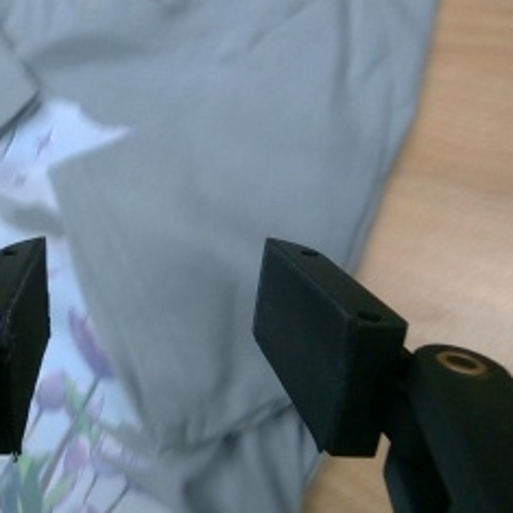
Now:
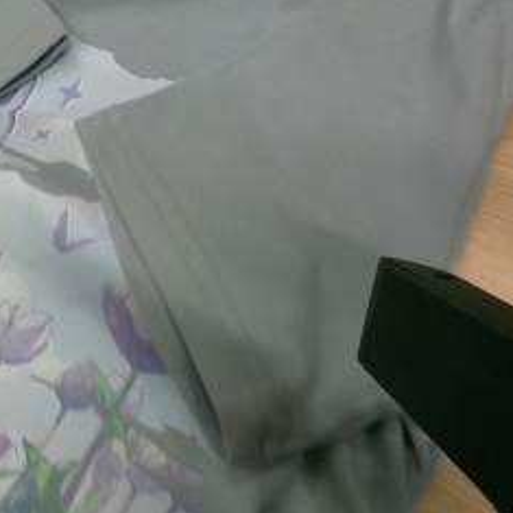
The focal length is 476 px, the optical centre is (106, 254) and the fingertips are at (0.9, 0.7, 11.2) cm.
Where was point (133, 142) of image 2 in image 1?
[93, 186]
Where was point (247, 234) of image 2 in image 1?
[179, 264]
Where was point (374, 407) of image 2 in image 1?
[271, 401]
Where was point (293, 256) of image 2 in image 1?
[214, 282]
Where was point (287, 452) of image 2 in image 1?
[204, 439]
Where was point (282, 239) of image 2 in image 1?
[205, 268]
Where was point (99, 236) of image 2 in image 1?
[63, 267]
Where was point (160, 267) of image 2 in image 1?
[111, 293]
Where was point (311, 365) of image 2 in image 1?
[223, 369]
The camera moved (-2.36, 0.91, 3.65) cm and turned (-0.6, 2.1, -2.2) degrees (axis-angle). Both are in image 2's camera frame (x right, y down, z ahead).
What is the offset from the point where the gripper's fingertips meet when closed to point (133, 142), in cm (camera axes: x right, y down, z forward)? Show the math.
Match in image 1: (93, 186)
Lens distortion: small
With the camera's turn undone = (93, 186) rotated by (0.6, -2.1, 2.2) degrees = (78, 180)
Shift in x = 78 - 133 = -55 px
Pixels from centre = 78 - 106 = -28 px
Depth = (focal length × move right - pixels from centre × move ahead) / shift = (476 × (-2.36) - (-28) × 3.65) / (-55) = (-1123.36 - (-102.2)) / (-55) = -1021.16 / (-55) = 18.6 cm
Right of the camera = (x - centre x) × depth / focal length = (133 - 106) × 18.6 / 476 = 1.1 cm
Down from the camera = (y - centre y) × depth / focal length = (142 - 254) × 18.6 / 476 = -4.4 cm
Offset = (right, down, depth) - fingertips = (1.1, -4.4, 18.6) - (0.9, 0.7, 11.2) = (0.2, -5.1, 7.4) cm
Between the fingers? no
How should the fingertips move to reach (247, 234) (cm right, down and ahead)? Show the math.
Match in image 1: (179, 264)
Lens distortion: small
With the camera's turn undone = (179, 264) rotated by (0.6, -2.1, 2.2) degrees = (161, 261)
Shift in x = 161 - 247 = -86 px
Pixels from centre = 161 - 106 = 55 px
Depth = (focal length × move right - pixels from centre × move ahead) / shift = (476 × (-2.36) - 55 × 3.65) / (-86) = (-1123.36 - 200.75) / (-86) = -1324.11 / (-86) = 15.4 cm
Right of the camera = (x - centre x) × depth / focal length = (247 - 106) × 15.4 / 476 = 4.6 cm
Down from the camera = (y - centre y) × depth / focal length = (234 - 254) × 15.4 / 476 = -0.6 cm
Offset = (right, down, depth) - fingertips = (4.6, -0.6, 15.4) - (0.9, 0.7, 11.2) = (3.7, -1.3, 4.2) cm
Between the fingers? no
